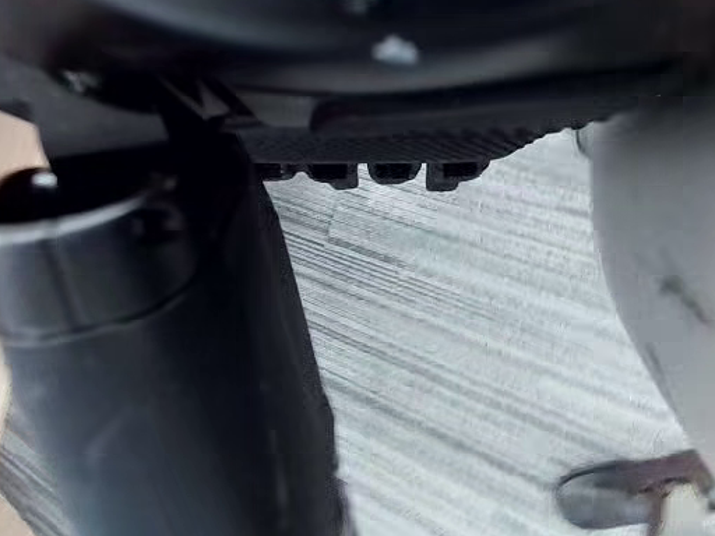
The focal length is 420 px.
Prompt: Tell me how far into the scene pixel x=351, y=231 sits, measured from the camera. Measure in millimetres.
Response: 664 mm

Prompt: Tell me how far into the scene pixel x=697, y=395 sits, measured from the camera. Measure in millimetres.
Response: 67 mm

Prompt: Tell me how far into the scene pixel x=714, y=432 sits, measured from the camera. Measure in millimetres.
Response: 65 mm

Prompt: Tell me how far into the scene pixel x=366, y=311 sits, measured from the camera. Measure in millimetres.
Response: 651 mm

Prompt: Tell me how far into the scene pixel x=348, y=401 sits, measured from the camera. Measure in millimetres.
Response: 657 mm

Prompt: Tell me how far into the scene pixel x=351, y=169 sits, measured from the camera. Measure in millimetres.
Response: 110 mm

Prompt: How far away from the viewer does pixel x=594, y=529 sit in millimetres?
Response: 539 mm

